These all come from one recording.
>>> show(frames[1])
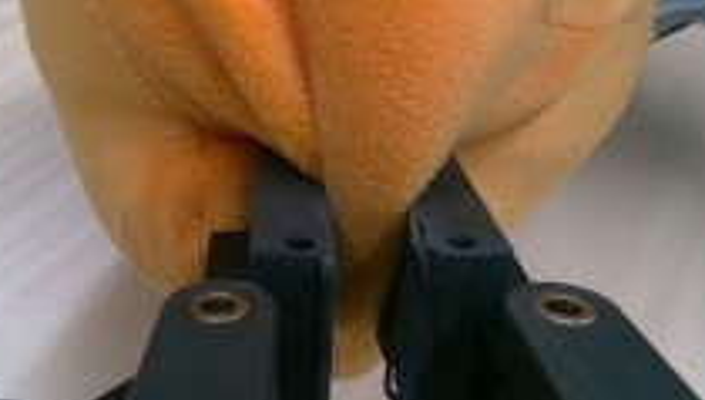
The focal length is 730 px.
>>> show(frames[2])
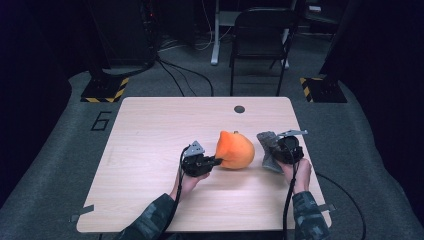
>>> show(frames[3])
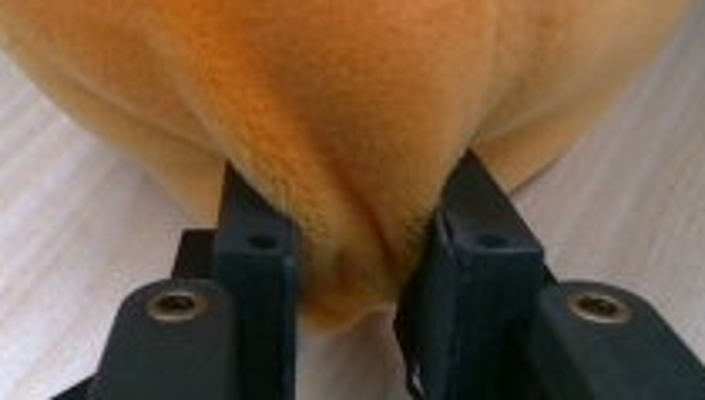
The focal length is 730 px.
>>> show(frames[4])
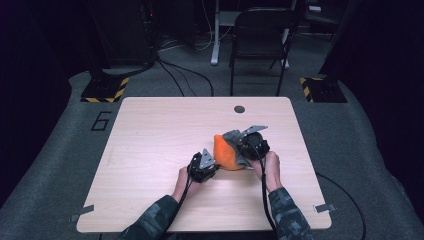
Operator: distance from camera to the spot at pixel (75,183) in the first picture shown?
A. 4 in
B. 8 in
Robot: B
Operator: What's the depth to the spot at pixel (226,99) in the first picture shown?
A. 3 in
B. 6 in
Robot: A
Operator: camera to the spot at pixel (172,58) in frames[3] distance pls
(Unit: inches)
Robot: 3 in.
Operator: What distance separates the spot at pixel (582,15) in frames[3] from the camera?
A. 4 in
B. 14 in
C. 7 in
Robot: A
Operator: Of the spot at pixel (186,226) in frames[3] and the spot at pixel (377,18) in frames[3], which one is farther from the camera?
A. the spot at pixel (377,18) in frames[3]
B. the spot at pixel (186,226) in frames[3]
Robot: B
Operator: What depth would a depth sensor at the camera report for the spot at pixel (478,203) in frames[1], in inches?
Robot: 3 in.
